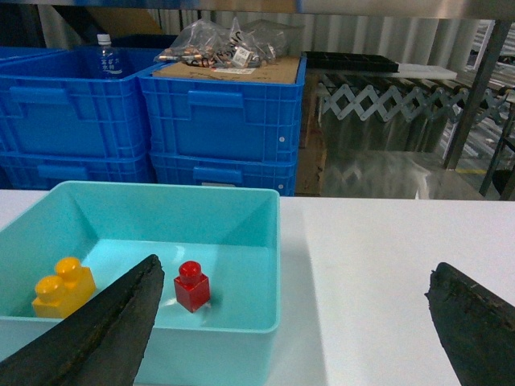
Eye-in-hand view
Compared with the fingertips, the red block sits off to the side by 9.4 cm to the left.
Along the tool axis, the red block sits beyond the tool tip by 19.7 cm.
For the jaws to point directly at the red block, the camera frame direction is down.
